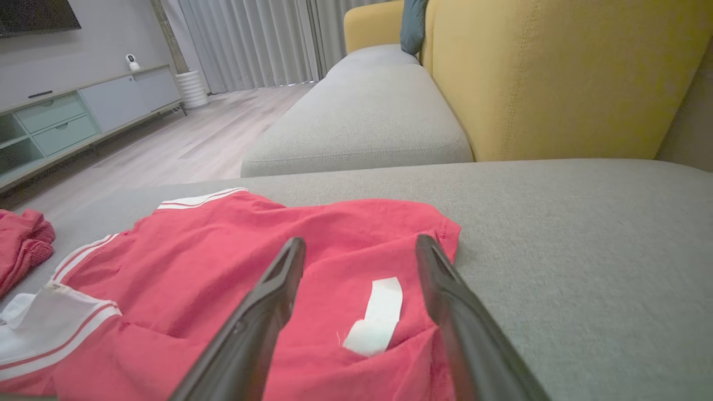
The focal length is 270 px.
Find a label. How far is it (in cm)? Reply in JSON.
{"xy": [379, 312], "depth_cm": 19.3}
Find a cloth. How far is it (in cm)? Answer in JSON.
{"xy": [222, 251], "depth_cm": 28.4}
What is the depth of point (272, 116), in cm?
232.6
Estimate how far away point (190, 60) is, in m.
3.305
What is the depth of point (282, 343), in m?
0.193
